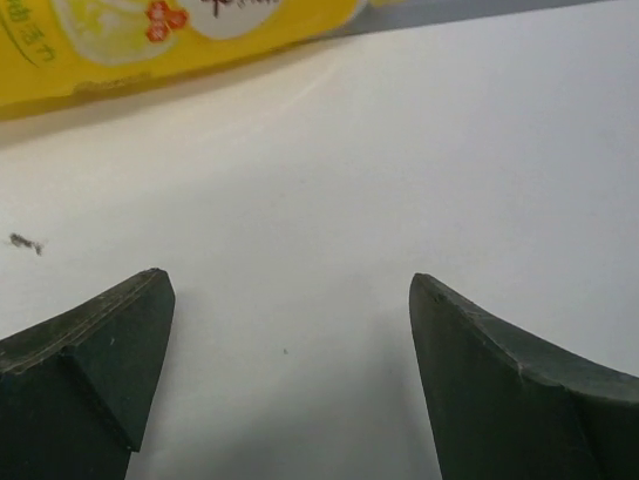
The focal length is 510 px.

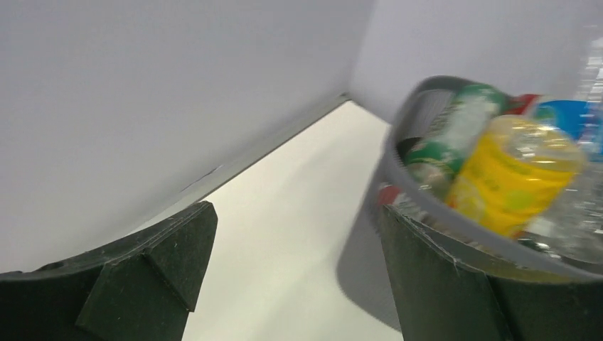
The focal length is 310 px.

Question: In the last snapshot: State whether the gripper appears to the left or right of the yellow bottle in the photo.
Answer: left

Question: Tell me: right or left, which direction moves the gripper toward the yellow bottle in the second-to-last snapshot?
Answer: left

